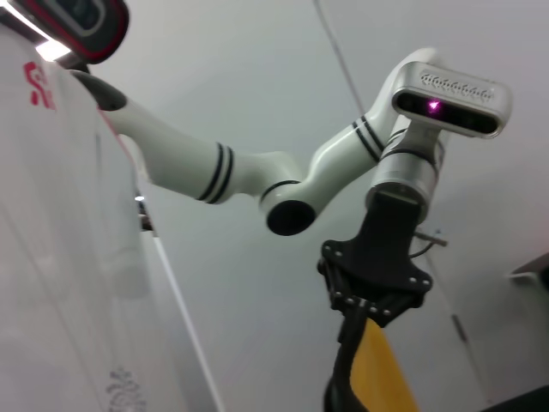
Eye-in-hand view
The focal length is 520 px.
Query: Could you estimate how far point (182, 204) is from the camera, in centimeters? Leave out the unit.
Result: 88.3
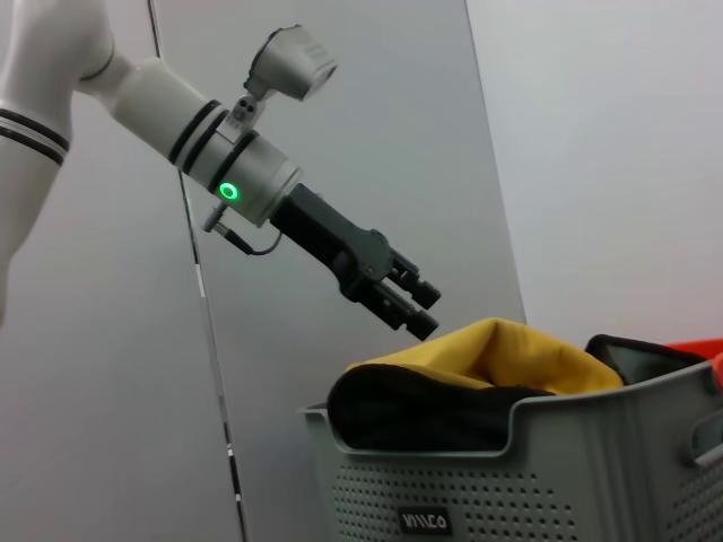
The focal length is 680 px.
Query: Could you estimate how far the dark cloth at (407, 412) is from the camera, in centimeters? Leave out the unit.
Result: 55.2
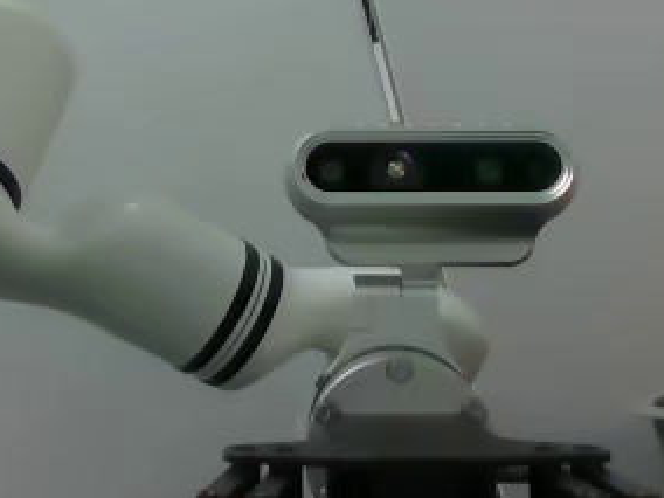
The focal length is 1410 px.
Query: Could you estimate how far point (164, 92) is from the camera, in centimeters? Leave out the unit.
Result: 73.7
